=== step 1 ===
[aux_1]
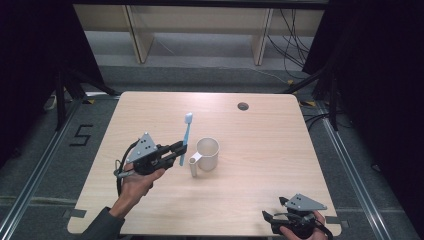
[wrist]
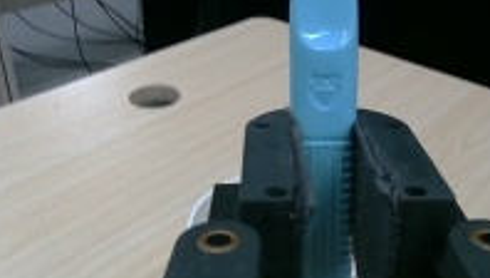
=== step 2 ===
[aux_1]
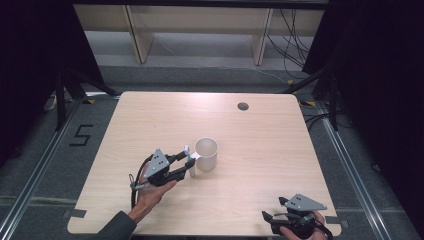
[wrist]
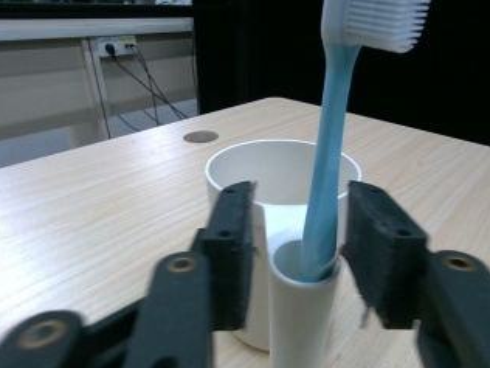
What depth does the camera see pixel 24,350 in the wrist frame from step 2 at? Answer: 2.2 in
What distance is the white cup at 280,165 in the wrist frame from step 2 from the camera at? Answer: 7.9 in
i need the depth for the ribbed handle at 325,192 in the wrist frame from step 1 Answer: 3.8 in
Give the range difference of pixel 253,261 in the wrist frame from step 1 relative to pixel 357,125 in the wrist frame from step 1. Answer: -1.2 in
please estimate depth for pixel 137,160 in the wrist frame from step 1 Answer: 17.1 in
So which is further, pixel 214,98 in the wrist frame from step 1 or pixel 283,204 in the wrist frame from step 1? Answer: pixel 214,98 in the wrist frame from step 1
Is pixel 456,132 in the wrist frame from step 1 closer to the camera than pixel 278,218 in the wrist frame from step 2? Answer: no
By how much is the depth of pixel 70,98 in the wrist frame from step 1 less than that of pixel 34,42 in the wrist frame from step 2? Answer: 30.7 in
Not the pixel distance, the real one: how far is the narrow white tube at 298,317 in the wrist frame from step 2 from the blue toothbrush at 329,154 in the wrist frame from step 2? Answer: 1.7 in
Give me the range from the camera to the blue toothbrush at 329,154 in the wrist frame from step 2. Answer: 3.0 in
